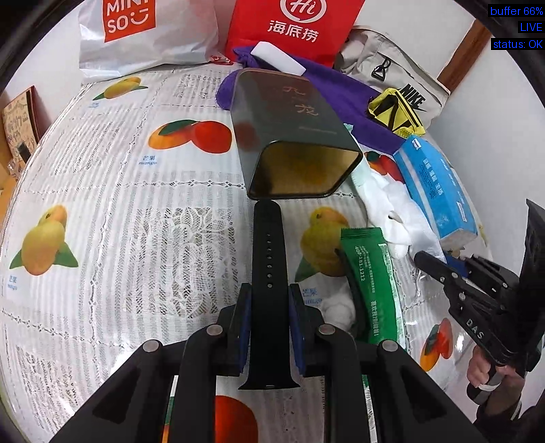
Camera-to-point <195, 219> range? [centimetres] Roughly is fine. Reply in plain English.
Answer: Point <195, 219> sits about 14 cm away.
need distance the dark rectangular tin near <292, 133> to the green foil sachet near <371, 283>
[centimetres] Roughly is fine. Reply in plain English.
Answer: roughly 12 cm
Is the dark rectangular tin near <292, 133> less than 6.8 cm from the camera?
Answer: No.
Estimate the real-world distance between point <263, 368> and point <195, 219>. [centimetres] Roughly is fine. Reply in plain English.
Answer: 11 cm or so.
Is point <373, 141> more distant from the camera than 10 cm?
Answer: Yes.
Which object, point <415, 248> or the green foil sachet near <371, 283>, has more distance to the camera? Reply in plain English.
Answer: Probably point <415, 248>.
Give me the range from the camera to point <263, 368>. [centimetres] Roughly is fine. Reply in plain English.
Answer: About 9 cm.
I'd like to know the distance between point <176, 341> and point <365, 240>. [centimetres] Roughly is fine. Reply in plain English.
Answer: That's roughly 15 cm.
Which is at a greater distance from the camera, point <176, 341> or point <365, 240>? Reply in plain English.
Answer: Probably point <365, 240>.
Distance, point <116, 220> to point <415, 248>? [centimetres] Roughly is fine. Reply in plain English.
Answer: Estimated: 26 cm.
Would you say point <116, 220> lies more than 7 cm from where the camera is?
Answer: Yes.
